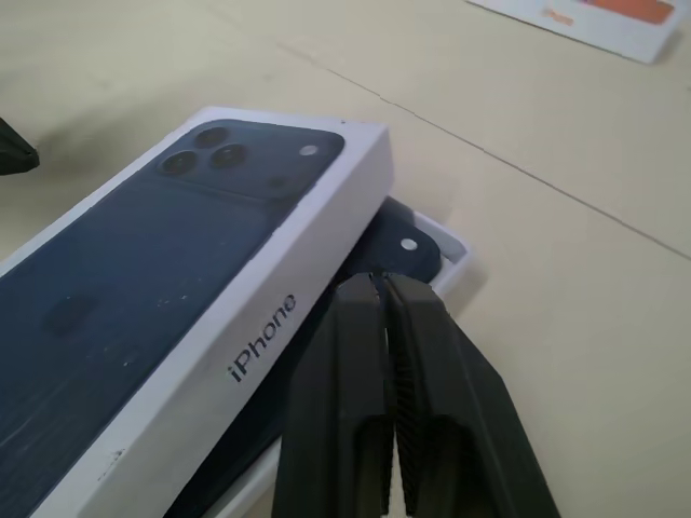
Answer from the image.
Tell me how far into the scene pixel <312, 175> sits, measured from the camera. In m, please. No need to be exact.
0.14 metres
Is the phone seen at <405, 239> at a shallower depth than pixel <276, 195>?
No
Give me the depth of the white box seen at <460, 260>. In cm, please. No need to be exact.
18 centimetres
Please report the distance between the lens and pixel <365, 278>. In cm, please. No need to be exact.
9 centimetres
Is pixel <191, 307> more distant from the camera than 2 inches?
Yes
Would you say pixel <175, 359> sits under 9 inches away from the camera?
Yes
